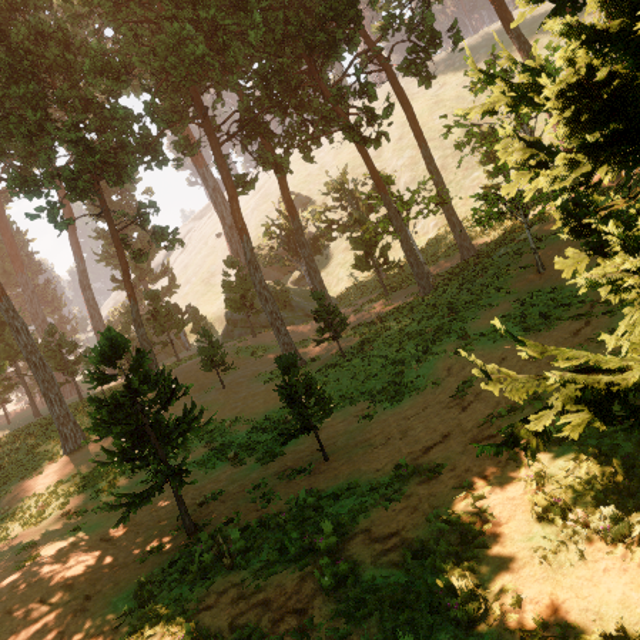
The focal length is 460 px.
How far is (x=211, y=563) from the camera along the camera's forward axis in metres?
11.5

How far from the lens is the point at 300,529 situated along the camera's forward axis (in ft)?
37.1

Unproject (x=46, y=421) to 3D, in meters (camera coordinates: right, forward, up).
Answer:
(-18.33, 30.49, -6.64)

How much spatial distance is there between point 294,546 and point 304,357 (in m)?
16.5

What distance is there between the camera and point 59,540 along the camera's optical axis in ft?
52.5

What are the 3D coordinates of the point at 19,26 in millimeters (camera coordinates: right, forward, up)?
(-15316, 21377, 14966)

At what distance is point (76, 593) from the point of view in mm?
12294

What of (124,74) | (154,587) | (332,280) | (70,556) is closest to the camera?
(154,587)

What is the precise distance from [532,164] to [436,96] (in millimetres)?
68037

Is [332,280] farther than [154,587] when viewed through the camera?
Yes

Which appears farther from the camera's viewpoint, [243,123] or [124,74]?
[243,123]

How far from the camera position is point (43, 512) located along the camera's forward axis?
64.7 feet

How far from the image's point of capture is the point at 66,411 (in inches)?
994

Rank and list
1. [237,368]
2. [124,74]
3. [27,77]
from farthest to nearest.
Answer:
[237,368] → [27,77] → [124,74]

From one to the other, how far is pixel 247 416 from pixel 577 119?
20347 millimetres

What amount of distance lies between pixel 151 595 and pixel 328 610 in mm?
5199

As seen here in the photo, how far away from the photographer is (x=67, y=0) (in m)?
17.6

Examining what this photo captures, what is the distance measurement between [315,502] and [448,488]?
3.59 m

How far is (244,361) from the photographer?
29.9 m

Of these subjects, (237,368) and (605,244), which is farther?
(237,368)

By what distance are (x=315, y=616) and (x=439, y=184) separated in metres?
25.5

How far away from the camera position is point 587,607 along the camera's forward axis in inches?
257

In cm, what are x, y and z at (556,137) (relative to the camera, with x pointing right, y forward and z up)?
(210, 401, 164)
